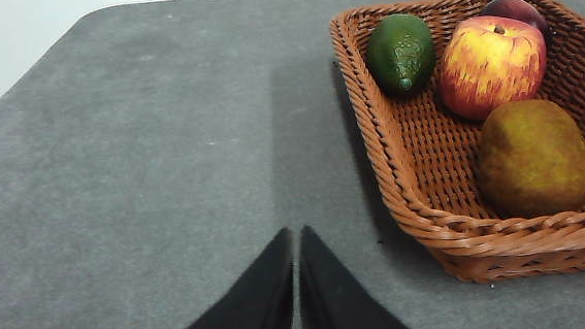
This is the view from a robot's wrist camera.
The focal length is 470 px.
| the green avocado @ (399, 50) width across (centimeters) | 5 |
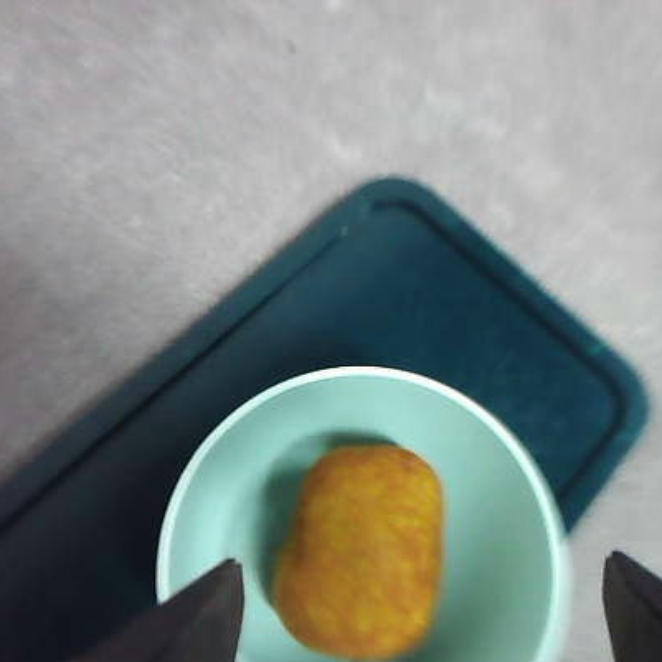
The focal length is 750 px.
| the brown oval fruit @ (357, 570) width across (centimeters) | 5 |
